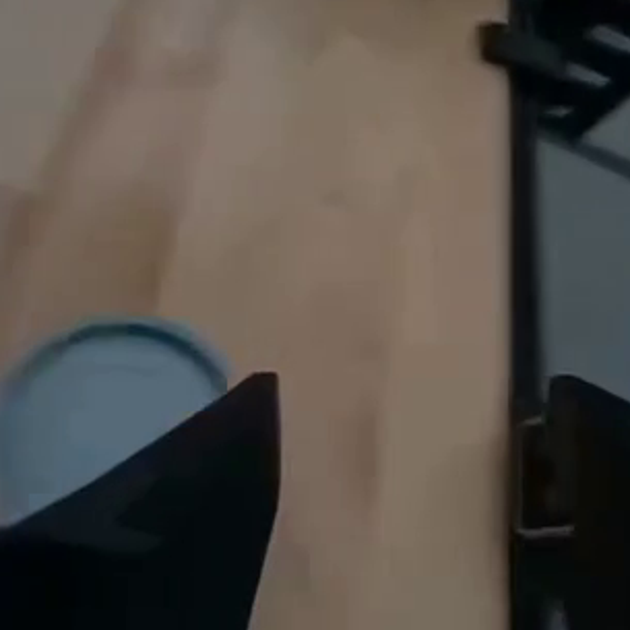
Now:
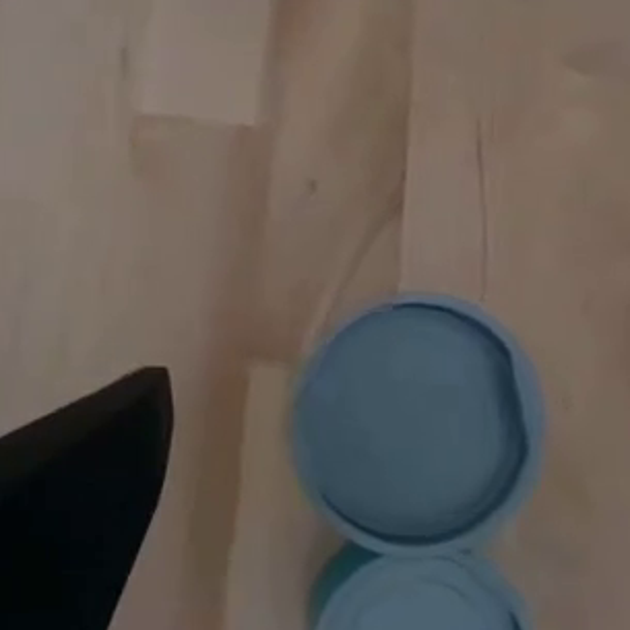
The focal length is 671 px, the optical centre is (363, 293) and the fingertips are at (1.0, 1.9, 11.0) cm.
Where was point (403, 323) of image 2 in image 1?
[126, 346]
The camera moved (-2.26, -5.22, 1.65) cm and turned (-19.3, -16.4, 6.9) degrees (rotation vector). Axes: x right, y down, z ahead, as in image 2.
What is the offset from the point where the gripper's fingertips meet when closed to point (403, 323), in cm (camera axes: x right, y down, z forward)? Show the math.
In image 1: (126, 346)
Lens distortion: small
Corrected for the turn = (126, 346) rotated by (19.3, 16.4, -6.9) degrees = (319, 135)
Disparity in y = 135 - 323 = -188 px
Pixels from centre = 135 - 293 = -158 px
Depth = (focal length · move down - pixels from centre · move ahead) / disparity = (671 · (-5.22) - (-158) · 1.65) / (-188) = (-3502.62 - (-260.7)) / (-188) = -3241.92 / (-188) = 17.2 cm
Right of the camera = (x - centre x) · depth / focal length = (403 - 363) · 17.2 / 671 = 1.0 cm
Down from the camera = (y - centre y) · depth / focal length = (323 - 293) · 17.2 / 671 = 0.8 cm
Offset = (right, down, depth) - fingertips = (1.0, 0.8, 17.2) - (1.0, 1.9, 11.0) = (0.0, -1.1, 6.2) cm
Between the fingers? no
